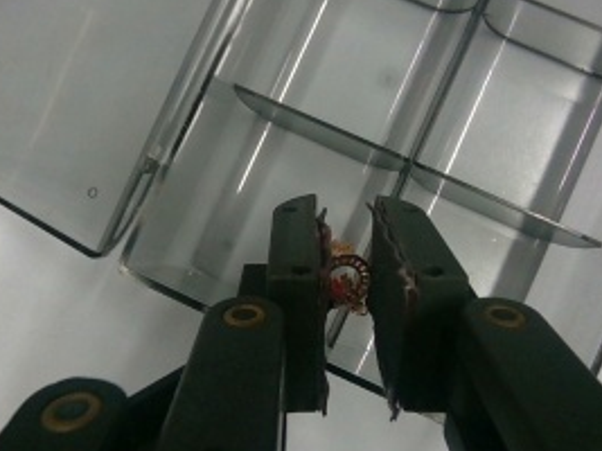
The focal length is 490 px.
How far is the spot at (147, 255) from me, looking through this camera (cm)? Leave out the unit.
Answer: 14
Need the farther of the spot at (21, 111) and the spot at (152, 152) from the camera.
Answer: spot at (21, 111)
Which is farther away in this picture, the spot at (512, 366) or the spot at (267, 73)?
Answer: spot at (267, 73)
